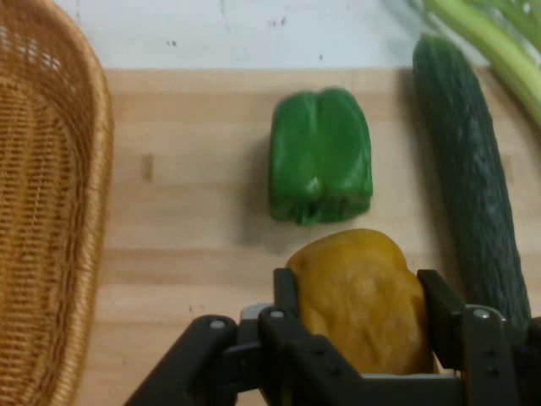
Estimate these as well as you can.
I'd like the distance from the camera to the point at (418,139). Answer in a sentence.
I'd say 35.5 centimeters.
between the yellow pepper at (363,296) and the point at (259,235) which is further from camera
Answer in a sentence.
The point at (259,235) is the farther one.
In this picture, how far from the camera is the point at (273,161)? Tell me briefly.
30.1 centimeters or so.
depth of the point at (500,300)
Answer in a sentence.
It's 29.1 centimeters away.
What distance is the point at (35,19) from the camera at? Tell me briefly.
Estimated at 33.4 centimeters.
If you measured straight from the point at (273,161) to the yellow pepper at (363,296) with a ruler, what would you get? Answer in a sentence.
My estimate is 15.5 centimeters.
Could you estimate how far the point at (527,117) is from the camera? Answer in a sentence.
It's about 35.6 centimeters away.
